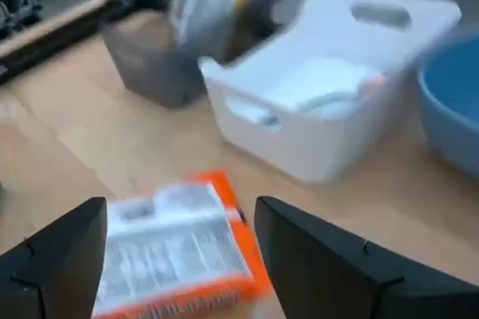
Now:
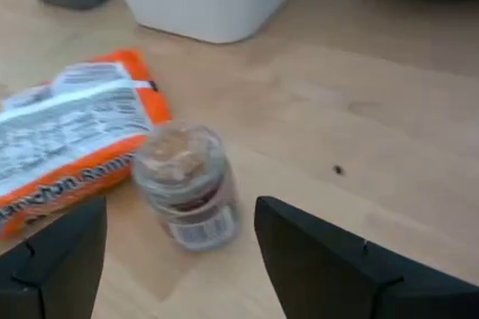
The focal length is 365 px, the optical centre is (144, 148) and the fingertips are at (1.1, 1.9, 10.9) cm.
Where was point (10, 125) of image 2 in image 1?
[123, 240]
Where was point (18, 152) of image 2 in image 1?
[131, 269]
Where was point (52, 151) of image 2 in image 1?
[161, 273]
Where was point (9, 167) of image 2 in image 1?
[123, 282]
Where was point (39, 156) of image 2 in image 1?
[150, 277]
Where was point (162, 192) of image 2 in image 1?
out of view
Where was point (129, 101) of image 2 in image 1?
[224, 233]
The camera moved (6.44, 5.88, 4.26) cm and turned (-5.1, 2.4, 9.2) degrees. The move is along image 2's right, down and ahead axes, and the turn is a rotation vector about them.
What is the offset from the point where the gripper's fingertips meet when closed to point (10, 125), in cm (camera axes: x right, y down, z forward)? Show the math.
In image 1: (123, 240)
Lens distortion: small
Corrected for the turn = (123, 240) rotated by (5.1, -2.4, -9.2) degrees = (120, 210)
Disparity in x = 120 - 10 = 110 px
Pixels from centre = 120 - 144 = -24 px
Depth = (focal length * move right - pixels from centre * move ahead) / disparity = (365 * 6.44 - (-24) * 4.26) / 110 = (2350.6 - (-102.24)) / 110 = 2452.84 / 110 = 22.3 cm
Right of the camera = (x - centre x) * depth / focal length = (10 - 144) * 22.3 / 365 = -8.2 cm
Down from the camera = (y - centre y) * depth / focal length = (125 - 148) * 22.3 / 365 = -1.4 cm
Offset = (right, down, depth) - fingertips = (-8.2, -1.4, 22.3) - (1.1, 1.9, 10.9) = (-9.3, -3.3, 11.4) cm
Between the fingers? no
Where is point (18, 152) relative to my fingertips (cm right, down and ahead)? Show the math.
In image 1: (131, 269)
Lens distortion: small
Corrected for the turn = (131, 269) rotated by (5.1, -2.4, -9.2) degrees = (133, 236)
Disparity in x = 133 - 18 = 115 px
Pixels from centre = 133 - 144 = -11 px
Depth = (focal length * move right - pixels from centre * move ahead) / disparity = (365 * 6.44 - (-11) * 4.26) / 115 = (2350.6 - (-46.86)) / 115 = 2397.46 / 115 = 20.8 cm
Right of the camera = (x - centre x) * depth / focal length = (18 - 144) * 20.8 / 365 = -7.2 cm
Down from the camera = (y - centre y) * depth / focal length = (152 - 148) * 20.8 / 365 = 0.2 cm
Offset = (right, down, depth) - fingertips = (-7.2, 0.2, 20.8) - (1.1, 1.9, 10.9) = (-8.3, -1.7, 9.9) cm
Between the fingers? no
